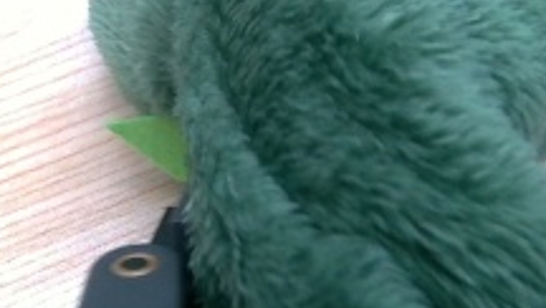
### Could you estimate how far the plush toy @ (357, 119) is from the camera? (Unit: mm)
approx. 65 mm

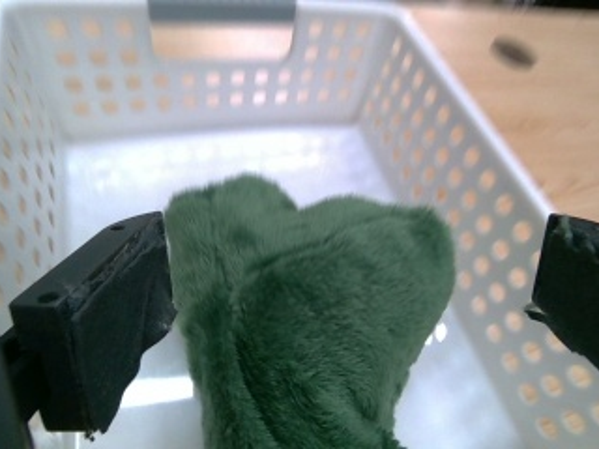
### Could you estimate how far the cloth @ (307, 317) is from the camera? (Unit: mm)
approx. 130 mm

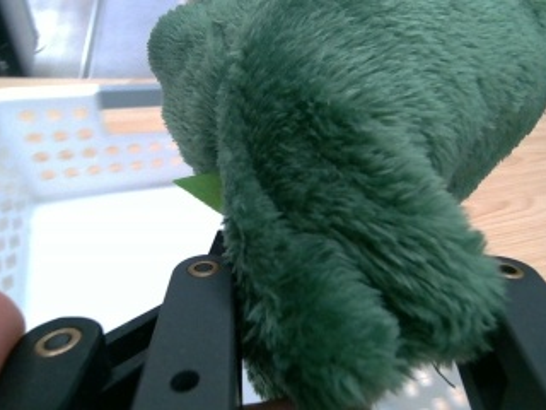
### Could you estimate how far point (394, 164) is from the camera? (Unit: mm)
approx. 62 mm

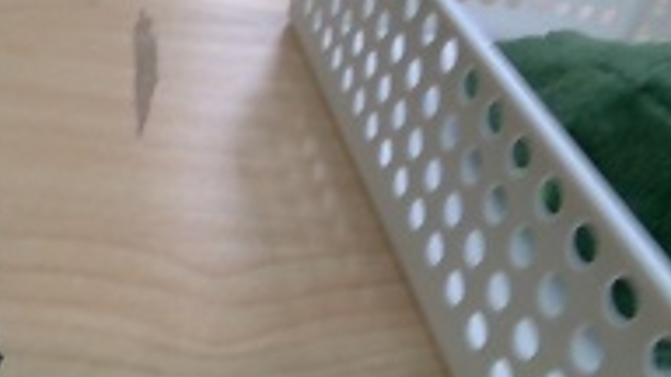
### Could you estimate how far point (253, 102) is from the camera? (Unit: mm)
approx. 296 mm

